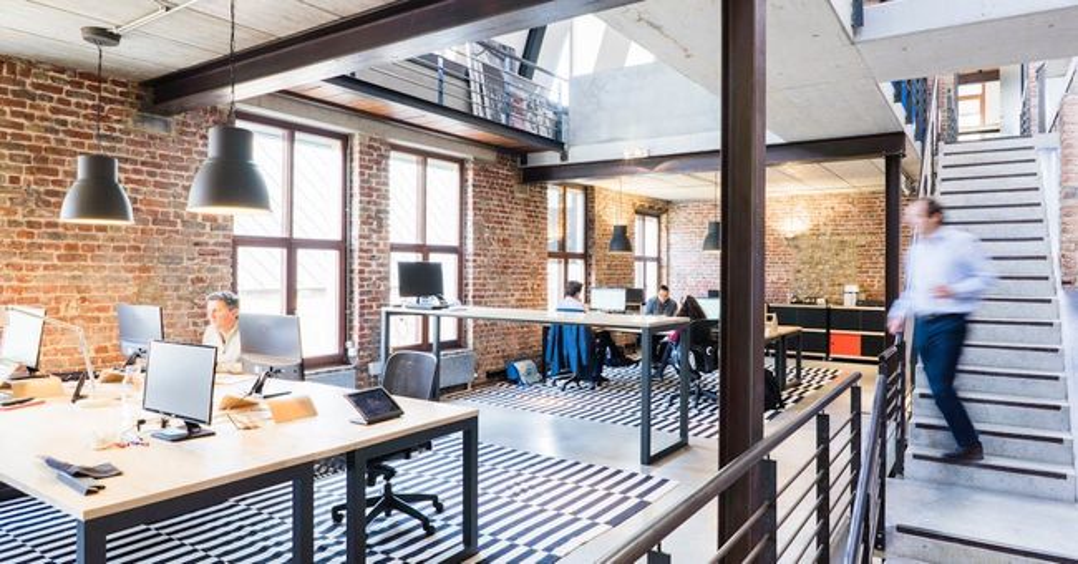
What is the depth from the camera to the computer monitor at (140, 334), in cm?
385.2
